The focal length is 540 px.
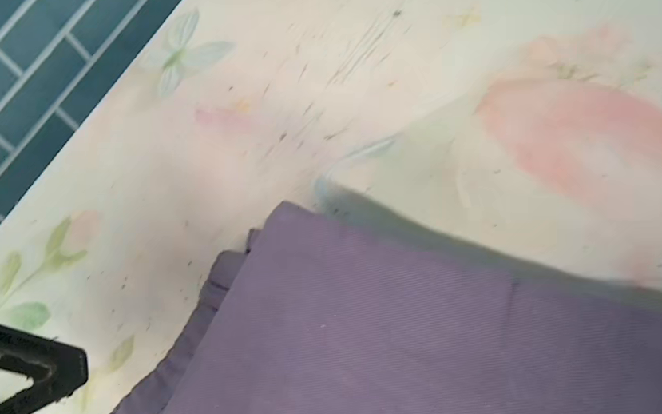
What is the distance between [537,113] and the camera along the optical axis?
360 mm

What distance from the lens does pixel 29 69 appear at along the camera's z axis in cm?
53.6

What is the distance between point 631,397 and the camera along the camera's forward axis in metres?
0.238

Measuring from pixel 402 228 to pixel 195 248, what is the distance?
0.164 metres

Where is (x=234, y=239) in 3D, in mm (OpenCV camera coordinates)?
(-73, 24, 402)

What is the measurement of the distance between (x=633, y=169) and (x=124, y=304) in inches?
14.08

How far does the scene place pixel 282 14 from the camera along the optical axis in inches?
20.73

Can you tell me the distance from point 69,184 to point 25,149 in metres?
0.085

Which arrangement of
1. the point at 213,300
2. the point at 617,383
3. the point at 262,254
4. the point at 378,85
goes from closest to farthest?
the point at 617,383 → the point at 262,254 → the point at 213,300 → the point at 378,85

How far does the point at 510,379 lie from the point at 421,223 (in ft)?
0.384

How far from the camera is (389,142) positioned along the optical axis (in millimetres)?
394

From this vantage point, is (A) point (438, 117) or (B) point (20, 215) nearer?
(A) point (438, 117)

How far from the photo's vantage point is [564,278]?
0.298 m

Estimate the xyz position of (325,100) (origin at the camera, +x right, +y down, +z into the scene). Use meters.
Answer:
(-0.005, -0.078, 0.442)

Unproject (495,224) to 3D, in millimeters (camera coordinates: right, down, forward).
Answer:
(99, 11, 330)

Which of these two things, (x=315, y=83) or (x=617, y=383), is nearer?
(x=617, y=383)

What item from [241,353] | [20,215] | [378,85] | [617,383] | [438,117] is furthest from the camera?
[20,215]

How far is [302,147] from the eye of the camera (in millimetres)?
424

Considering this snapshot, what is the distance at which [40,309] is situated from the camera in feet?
1.447

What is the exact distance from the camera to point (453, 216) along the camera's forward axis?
34.3 cm

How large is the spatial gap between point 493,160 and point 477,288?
4.07 inches

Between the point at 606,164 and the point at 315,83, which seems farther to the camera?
the point at 315,83

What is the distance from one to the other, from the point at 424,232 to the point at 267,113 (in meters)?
0.183
